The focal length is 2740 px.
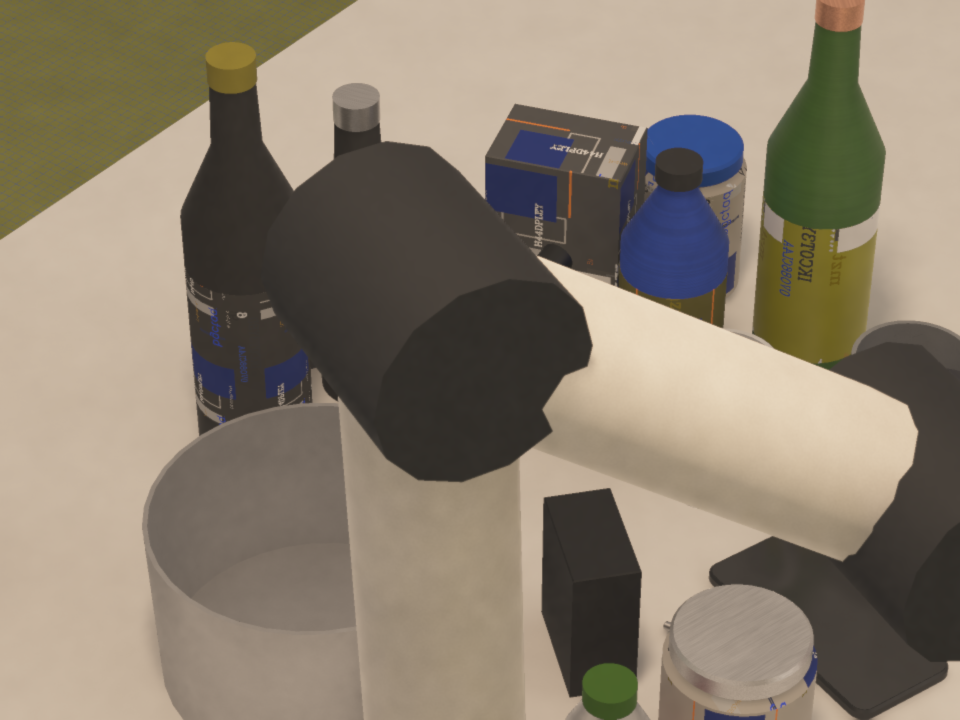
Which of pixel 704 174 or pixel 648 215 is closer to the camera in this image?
pixel 648 215

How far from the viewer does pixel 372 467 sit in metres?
0.98

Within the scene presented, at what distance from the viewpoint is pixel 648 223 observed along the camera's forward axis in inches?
68.18

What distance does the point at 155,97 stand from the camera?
3759mm

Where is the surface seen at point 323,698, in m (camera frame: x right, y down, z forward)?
(-0.089, 0.191, 1.553)

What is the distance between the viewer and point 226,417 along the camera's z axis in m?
1.76

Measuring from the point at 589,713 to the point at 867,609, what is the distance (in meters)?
0.28

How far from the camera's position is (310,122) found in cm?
211.2

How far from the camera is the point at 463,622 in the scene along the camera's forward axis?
102.7 centimetres

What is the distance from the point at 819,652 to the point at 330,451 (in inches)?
12.70

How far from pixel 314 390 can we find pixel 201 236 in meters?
0.21

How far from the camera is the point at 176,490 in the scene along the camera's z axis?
1.64 meters

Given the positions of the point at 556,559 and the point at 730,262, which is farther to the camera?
the point at 730,262

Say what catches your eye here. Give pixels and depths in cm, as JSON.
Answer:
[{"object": "box", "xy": [589, 585], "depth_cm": 158.3}, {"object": "phone", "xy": [840, 627], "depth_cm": 167.4}]

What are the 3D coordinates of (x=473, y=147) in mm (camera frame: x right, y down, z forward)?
(-5, -161, 2086)

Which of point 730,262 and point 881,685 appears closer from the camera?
point 881,685

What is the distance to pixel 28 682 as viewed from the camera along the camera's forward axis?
1650 millimetres

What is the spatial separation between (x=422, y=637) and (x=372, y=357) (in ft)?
0.51
